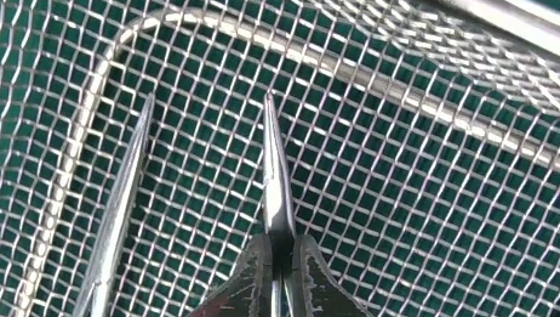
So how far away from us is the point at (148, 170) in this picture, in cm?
15.5 cm.
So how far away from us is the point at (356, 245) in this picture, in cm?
15.1 cm.
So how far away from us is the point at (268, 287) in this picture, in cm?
10.4 cm.
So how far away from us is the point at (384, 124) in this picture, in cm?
14.7 cm.
